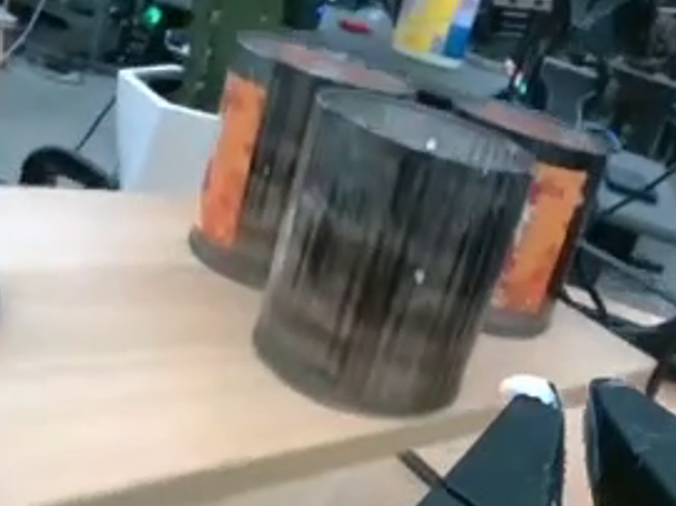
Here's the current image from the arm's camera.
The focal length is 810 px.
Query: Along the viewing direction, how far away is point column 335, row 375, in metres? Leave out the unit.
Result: 0.254
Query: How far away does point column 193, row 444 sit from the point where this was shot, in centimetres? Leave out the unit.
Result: 22.9
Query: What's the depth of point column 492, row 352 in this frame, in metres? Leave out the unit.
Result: 0.330
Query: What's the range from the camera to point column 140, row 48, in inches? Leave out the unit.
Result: 164.0
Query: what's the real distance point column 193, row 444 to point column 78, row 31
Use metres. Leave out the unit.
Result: 4.396
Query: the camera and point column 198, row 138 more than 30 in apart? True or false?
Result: false
